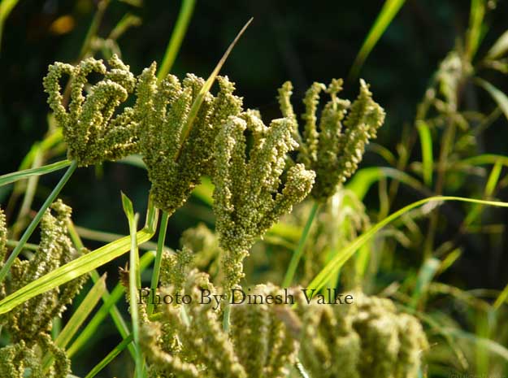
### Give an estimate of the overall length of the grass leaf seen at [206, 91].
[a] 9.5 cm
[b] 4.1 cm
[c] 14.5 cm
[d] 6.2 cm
a

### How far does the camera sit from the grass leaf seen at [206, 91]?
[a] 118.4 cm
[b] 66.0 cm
b

